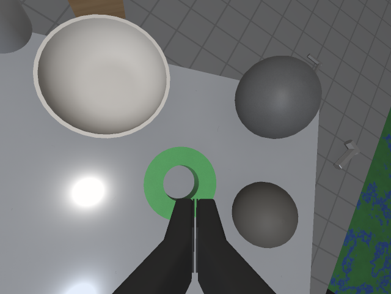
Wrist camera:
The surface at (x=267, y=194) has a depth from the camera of 6.7 inches.
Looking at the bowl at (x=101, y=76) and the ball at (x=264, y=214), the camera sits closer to the ball.
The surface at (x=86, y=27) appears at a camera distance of 6.9 inches.
